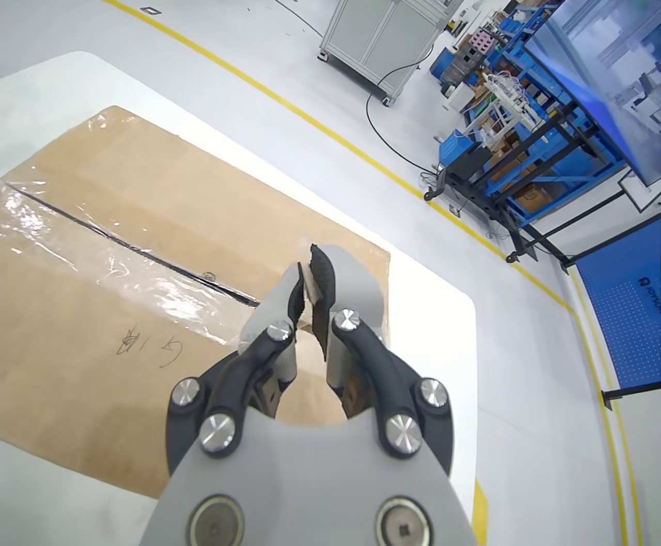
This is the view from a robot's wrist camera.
Distance from camera to the point at 284,531: does it exceed 0.089 m? Write 1 for yes and 0 for no.
Answer: 0
Not the pixel distance, the real one: how far is the point at 254,390 from the point at 284,531? Tell me briefly.
Answer: Looks like 0.04 m.
From this vantage point, how far off is the point at 153,355? Answer in a sentence.
Answer: It's 0.15 m away.
Which one is more in the foreground, the point at 254,390 or the point at 411,118? Tell me briefly.
Answer: Should be the point at 254,390.
What's the camera depth reading for the point at 497,271? Answer in a sentence.
Answer: I'd say 2.02 m.
Along the viewing direction, how far away is the point at 506,92? Tell me briefly.
Answer: Depth: 1.97 m.
What is the true 3D distance from the point at 506,92 to the point at 411,118? Tell me briefly.
Answer: Roughly 1.09 m in a straight line.
